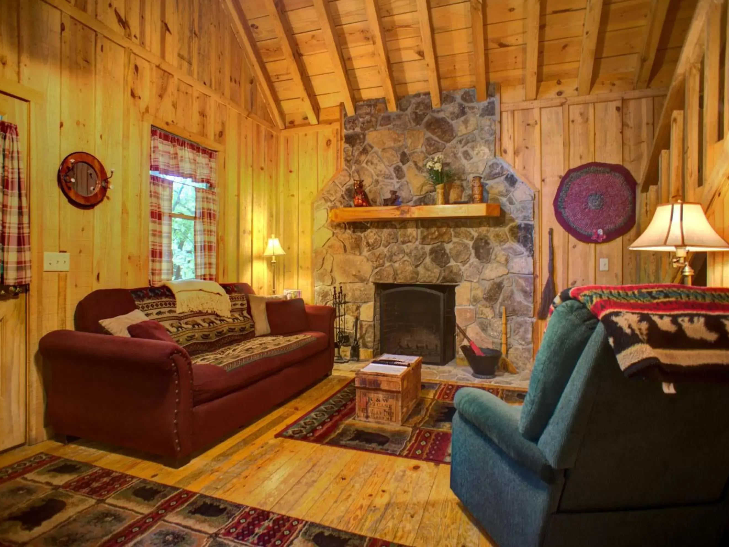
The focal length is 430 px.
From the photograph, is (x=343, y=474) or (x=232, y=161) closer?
(x=343, y=474)

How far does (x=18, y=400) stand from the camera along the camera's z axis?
2.49 metres

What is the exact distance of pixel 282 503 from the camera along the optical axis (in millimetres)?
1953

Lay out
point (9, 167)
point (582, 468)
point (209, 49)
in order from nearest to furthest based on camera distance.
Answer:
point (582, 468) < point (9, 167) < point (209, 49)

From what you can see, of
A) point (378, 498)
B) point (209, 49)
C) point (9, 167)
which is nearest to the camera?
point (378, 498)

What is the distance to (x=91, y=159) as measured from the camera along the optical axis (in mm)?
2928

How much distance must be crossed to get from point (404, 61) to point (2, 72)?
3509 mm

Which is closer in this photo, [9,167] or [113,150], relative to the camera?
[9,167]

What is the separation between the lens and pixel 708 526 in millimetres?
1456

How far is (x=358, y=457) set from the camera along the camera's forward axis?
8.02 feet

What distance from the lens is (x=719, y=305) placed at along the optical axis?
1148mm

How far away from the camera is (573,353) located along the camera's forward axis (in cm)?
122

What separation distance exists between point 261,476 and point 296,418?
0.81 meters

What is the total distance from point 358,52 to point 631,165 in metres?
3.00

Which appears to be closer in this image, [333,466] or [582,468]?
[582,468]

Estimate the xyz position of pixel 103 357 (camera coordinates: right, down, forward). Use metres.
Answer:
(-1.39, 0.45, 2.27)

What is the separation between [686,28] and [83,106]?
16.2 ft

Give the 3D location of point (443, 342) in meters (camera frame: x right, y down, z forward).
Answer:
(0.86, 0.75, 4.75)

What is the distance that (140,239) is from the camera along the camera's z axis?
3375mm

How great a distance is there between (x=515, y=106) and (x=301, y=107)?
2445 mm

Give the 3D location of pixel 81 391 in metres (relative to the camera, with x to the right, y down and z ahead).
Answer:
(-1.61, 0.67, 2.42)

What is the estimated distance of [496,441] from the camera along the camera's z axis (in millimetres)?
1530

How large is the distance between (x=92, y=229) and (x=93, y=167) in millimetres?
433
